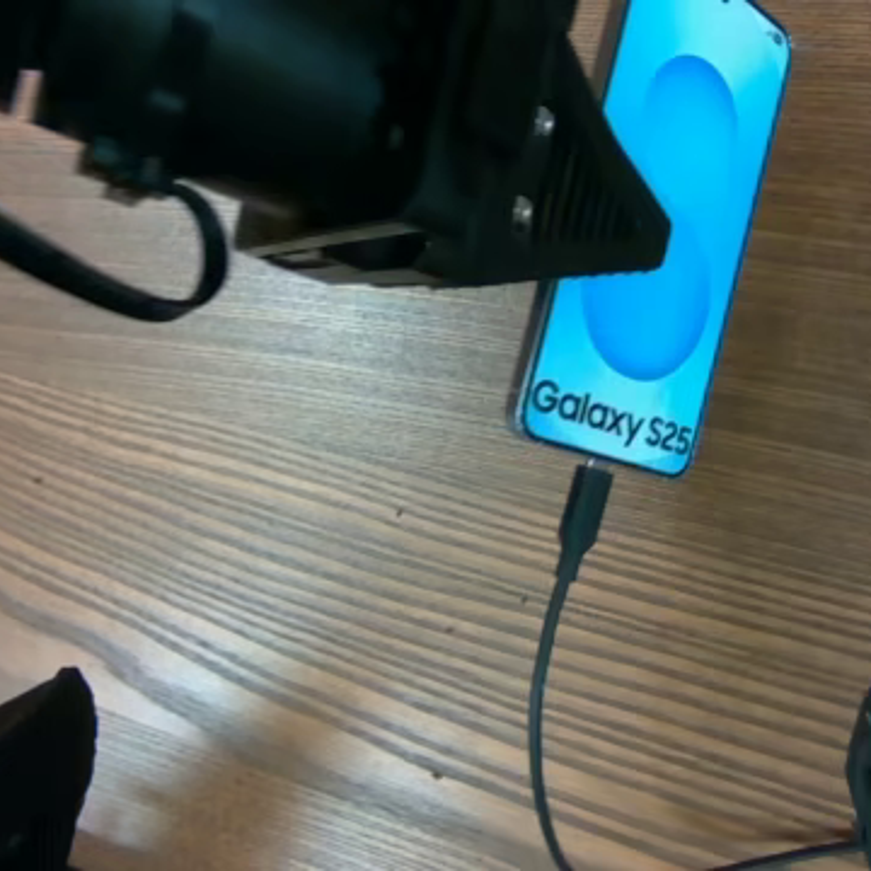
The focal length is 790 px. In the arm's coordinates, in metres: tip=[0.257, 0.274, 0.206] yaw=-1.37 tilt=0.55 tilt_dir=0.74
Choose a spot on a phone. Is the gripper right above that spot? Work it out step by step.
Phone: at (623, 347)
Where the gripper would land: (645, 542)
Error right in the image ≈ 0.001 m
Error up in the image ≈ 0.064 m
Image right, in the arm's axes = (cos(yaw), sin(yaw)) = (cos(-1.37), sin(-1.37)) = (0.199, -0.980)
Image up, in the arm's axes = (-sin(yaw), cos(yaw)) = (0.980, 0.199)
Move = error right * image right + error up * image up = 0.001 * (0.199, -0.980) + 0.064 * (0.980, 0.199) = (0.063, 0.012) m
New position = tip + move = (0.257, 0.274) + (0.063, 0.012) = (0.320, 0.286) m
Length of the move = sqrt(0.063^2 + 0.012^2) = 0.064 m
Lined up (within 0.02 m)? 0.064 >= 0.02, so no
